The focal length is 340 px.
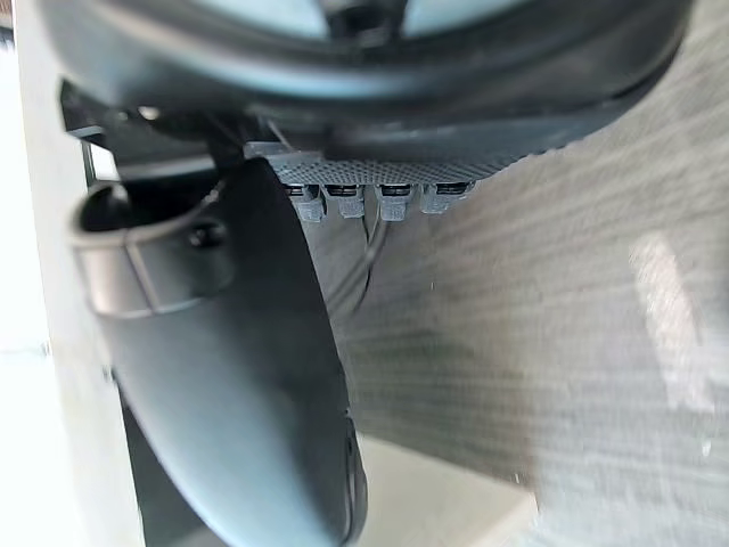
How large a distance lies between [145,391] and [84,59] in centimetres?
4.8

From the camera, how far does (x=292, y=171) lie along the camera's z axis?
0.241 ft

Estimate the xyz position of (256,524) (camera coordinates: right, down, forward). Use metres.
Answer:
(-0.021, 0.046, 0.064)

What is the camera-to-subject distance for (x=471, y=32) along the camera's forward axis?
0.040m

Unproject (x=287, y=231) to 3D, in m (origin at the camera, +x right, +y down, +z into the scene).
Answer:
(-0.015, -0.009, 0.064)

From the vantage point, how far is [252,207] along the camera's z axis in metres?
0.055

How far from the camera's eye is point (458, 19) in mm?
39

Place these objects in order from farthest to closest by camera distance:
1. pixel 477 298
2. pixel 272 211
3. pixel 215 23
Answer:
pixel 477 298 → pixel 272 211 → pixel 215 23

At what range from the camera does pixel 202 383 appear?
0.177ft

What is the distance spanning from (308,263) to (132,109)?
36 millimetres

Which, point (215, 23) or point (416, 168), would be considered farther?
point (416, 168)

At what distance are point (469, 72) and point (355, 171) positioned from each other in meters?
0.035

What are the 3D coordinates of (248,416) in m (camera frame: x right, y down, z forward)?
(-0.020, 0.022, 0.056)

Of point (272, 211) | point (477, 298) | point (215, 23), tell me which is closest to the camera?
point (215, 23)

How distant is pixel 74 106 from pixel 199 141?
0.019 m

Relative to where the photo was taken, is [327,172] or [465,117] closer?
[465,117]

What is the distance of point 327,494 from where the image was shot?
0.220ft

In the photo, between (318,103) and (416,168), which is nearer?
(318,103)

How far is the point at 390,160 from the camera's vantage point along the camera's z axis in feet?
0.212

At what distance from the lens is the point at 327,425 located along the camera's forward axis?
0.216ft

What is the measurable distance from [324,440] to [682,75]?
71.9 cm

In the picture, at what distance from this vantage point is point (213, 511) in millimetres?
61

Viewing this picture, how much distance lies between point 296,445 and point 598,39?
73mm
